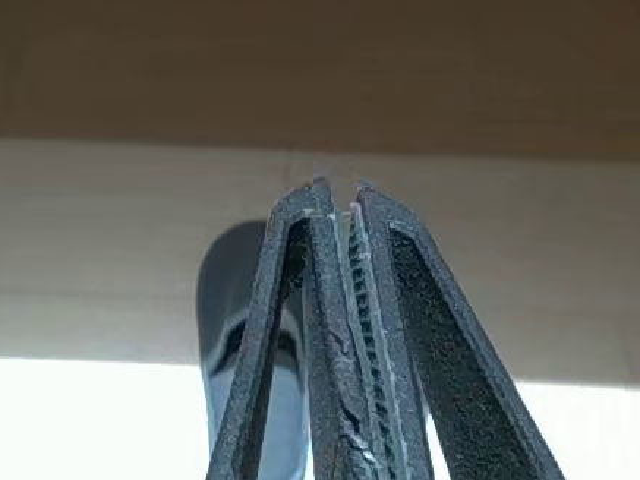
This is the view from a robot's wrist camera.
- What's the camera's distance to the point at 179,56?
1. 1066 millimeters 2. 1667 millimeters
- 1
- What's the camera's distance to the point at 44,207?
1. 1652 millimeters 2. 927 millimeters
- 2
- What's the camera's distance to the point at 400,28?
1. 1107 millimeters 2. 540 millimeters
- 1
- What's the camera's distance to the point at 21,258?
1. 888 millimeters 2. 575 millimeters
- 1
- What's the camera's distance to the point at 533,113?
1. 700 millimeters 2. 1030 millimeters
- 2
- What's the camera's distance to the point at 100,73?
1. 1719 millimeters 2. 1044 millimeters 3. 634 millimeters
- 2
